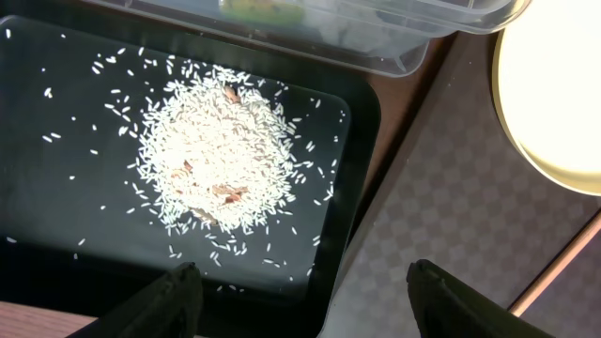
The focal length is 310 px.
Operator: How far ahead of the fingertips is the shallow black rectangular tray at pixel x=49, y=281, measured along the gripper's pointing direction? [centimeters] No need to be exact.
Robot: 9 cm
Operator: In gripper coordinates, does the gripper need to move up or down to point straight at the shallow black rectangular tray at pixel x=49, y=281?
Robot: down
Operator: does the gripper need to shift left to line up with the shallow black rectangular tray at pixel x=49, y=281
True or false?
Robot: true
